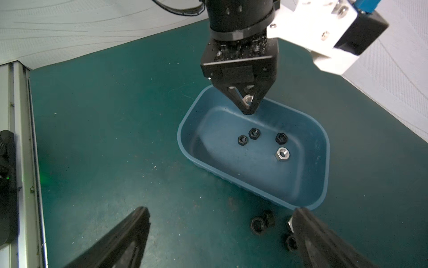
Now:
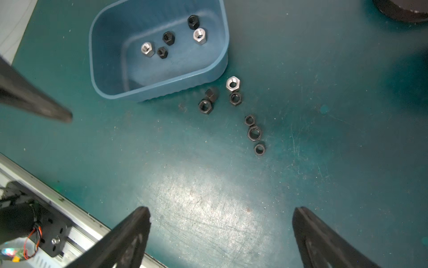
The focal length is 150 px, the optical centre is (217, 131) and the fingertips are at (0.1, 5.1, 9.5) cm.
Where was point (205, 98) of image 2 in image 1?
[263, 217]
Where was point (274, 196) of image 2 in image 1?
out of view
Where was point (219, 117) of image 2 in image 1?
[264, 249]
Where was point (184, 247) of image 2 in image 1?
out of view
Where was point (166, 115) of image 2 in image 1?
[211, 198]
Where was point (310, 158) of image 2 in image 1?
out of view
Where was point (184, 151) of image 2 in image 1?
[207, 258]
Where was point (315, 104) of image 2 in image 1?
out of view
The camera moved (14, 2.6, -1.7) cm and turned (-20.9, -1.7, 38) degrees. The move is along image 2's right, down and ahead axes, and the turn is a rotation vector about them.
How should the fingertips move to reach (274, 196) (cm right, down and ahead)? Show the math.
Same point in image 1: out of view, so can't triangulate
Depth ≈ 24.9 cm
Right of the camera ≈ 9.4 cm
Down from the camera ≈ 10.1 cm
From the fingertips = (right, down, depth) - fingertips = (9.4, 10.1, 24.9) - (0.1, 5.1, 9.5) = (9.3, 5.0, 15.4) cm
Is that point where the fingertips would close? no
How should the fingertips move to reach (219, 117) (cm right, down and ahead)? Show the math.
Same point in image 1: (264, 249)
Lens distortion: small
Corrected for the turn = (264, 249) rotated by (20.9, 1.7, -38) degrees = (300, 137)
Shift in x = 300 - 219 = 81 px
Pixels from centre = 300 - 217 = 83 px
Depth = (focal length · move right - pixels from centre · move ahead) / shift = (150 · 14 - 83 · (-1.7)) / 81 = (2100 - (-141.1)) / 81 = 2241.1 / 81 = 27.7 cm
Right of the camera ≈ 0.3 cm
Down from the camera ≈ -2.3 cm
From the fingertips = (right, down, depth) - fingertips = (0.3, -2.3, 27.7) - (0.1, 5.1, 9.5) = (0.2, -7.4, 18.2) cm
Is that point where the fingertips would close? no
